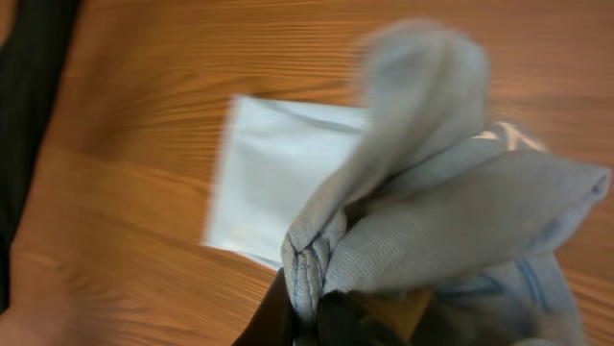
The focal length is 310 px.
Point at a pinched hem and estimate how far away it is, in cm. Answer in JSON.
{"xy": [307, 269], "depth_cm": 8.5}
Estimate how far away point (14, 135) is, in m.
0.477
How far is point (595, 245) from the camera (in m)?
0.208
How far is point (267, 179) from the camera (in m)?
0.314
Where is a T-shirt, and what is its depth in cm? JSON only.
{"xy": [278, 183], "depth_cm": 30.8}
